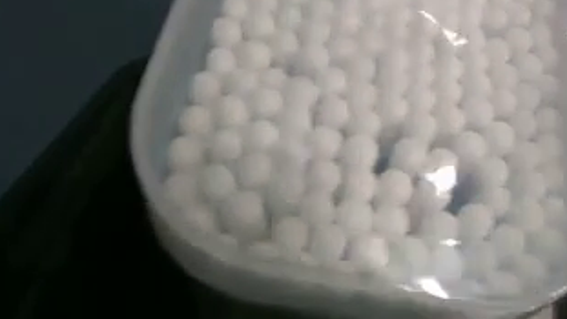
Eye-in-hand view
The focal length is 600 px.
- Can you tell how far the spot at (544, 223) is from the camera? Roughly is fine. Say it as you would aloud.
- Seven centimetres.
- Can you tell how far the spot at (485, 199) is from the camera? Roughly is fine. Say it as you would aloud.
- Seven centimetres.
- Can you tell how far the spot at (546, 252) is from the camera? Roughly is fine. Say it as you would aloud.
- Seven centimetres.
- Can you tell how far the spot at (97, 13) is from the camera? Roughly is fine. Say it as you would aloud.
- Nineteen centimetres.
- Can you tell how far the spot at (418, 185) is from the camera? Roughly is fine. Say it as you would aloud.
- Seven centimetres.
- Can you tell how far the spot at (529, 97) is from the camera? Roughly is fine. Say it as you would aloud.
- Eight centimetres.
